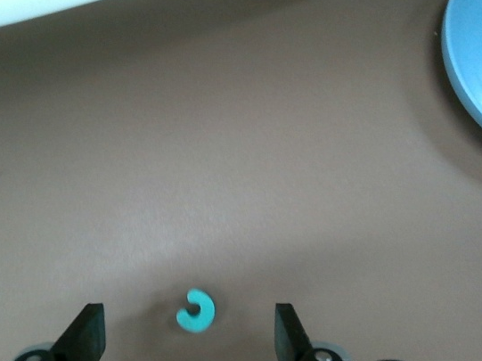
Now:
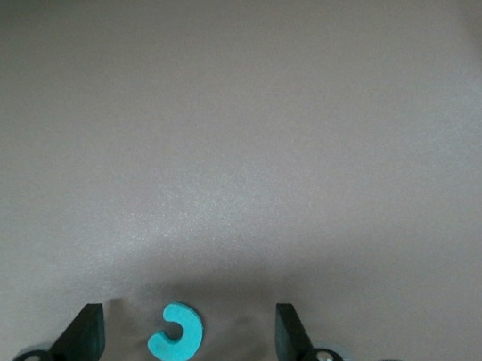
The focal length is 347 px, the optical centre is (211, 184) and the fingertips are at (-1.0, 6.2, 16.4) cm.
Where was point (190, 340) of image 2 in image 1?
[206, 316]
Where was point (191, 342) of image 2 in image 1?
[206, 317]
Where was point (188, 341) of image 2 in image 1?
[204, 316]
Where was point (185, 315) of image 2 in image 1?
[201, 297]
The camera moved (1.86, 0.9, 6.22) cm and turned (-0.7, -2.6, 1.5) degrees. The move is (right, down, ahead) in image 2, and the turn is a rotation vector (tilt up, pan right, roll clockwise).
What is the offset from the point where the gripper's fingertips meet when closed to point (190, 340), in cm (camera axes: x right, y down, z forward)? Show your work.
Match in image 1: (206, 316)
Lens distortion: small
Without the rotation = (206, 316) rotated by (0.7, 2.6, -1.5) degrees = (225, 311)
Parallax in x = 225 - 190 = 35 px
Pixels from centre = 225 - 211 = 14 px
Depth = (focal length · move right - pixels from centre · move ahead) / parallax = (347 · 1.86 - 14 · 6.22) / 35 = (645.42 - 87.08) / 35 = 558.34 / 35 = 16.0 cm
Right of the camera = (x - centre x) · depth / focal length = (190 - 211) · 16.0 / 347 = -1.0 cm
Down from the camera = (y - centre y) · depth / focal length = (340 - 184) · 16.0 / 347 = 7.2 cm
From the fingertips = (right, down, depth) - fingertips = (-1.0, 7.2, 16.0) - (-1.0, 6.2, 16.4) = (0.0, 1.0, -0.4) cm
Between the fingers? yes
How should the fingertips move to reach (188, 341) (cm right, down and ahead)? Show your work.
Match in image 1: (204, 316)
Lens distortion: small
Without the rotation = (204, 316) rotated by (0.7, 2.6, -1.5) degrees = (223, 311)
Parallax in x = 223 - 188 = 35 px
Pixels from centre = 223 - 211 = 12 px
Depth = (focal length · move right - pixels from centre · move ahead) / parallax = (347 · 1.86 - 12 · 6.22) / 35 = (645.42 - 74.64) / 35 = 570.78 / 35 = 16.3 cm
Right of the camera = (x - centre x) · depth / focal length = (188 - 211) · 16.3 / 347 = -1.1 cm
Down from the camera = (y - centre y) · depth / focal length = (341 - 184) · 16.3 / 347 = 7.4 cm
From the fingertips = (right, down, depth) - fingertips = (-1.1, 7.4, 16.3) - (-1.0, 6.2, 16.4) = (-0.1, 1.2, -0.1) cm
Between the fingers? maybe
